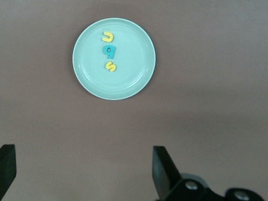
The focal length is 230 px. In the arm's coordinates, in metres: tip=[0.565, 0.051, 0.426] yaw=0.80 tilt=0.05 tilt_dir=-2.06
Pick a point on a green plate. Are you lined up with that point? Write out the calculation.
Green plate: at (136, 60)
Where the gripper would land: (103, 68)
Error right in the image ≈ 0.082 m
Error up in the image ≈ 0.019 m
Image right, in the arm's axes = (cos(yaw), sin(yaw)) = (cos(0.80), sin(0.80)) = (0.697, 0.717)
Image up, in the arm's axes = (-sin(yaw), cos(yaw)) = (-0.717, 0.697)
Move = error right · image right + error up · image up = 0.082 · (0.697, 0.717) + 0.019 · (-0.717, 0.697) = (0.044, 0.072) m
New position = tip + move = (0.565, 0.051) + (0.044, 0.072) = (0.609, 0.123) m
Length of the move = √(0.044² + 0.072²) = 0.084 m
Lined up (within 0.02 m)? 0.084 ≥ 0.02, so no
